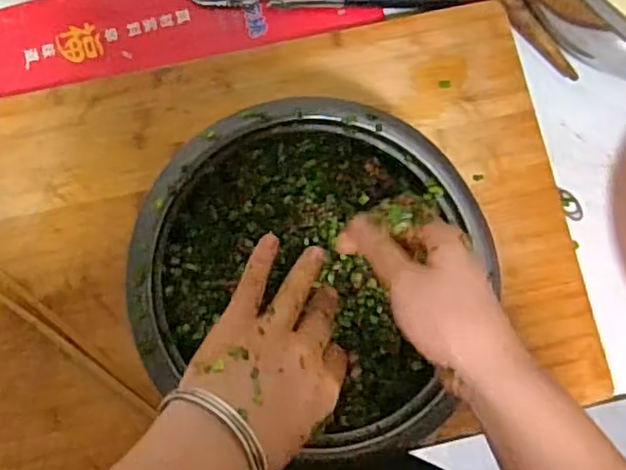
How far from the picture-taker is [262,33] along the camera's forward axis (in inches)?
24.21

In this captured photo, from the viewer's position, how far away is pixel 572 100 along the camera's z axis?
2.108 feet

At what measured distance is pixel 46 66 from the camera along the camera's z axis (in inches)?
23.14

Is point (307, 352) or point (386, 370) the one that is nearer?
point (307, 352)

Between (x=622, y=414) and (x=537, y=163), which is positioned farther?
(x=622, y=414)

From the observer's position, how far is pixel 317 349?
36.6 centimetres

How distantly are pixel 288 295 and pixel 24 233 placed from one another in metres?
0.295

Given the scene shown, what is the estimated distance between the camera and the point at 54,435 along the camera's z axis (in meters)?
0.546

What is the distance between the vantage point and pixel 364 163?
496 mm

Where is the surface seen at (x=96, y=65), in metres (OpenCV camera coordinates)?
(-0.209, -0.163, 0.596)

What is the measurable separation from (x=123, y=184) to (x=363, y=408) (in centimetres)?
27.5

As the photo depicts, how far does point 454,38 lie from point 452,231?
0.310 metres

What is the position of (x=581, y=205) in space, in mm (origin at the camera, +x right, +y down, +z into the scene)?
(248, -29, 637)

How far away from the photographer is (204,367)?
0.337 m

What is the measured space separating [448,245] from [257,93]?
0.281m

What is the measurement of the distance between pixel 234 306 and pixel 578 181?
41.9 centimetres

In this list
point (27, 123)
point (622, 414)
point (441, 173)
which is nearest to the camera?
point (441, 173)

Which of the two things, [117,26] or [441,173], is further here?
[117,26]

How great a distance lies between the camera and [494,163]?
1.968ft

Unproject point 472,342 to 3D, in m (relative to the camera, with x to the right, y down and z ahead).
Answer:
(0.079, 0.053, 0.342)

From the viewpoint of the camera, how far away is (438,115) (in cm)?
60.4

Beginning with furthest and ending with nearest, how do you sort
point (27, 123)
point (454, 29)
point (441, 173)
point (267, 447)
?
point (454, 29) > point (27, 123) > point (441, 173) > point (267, 447)
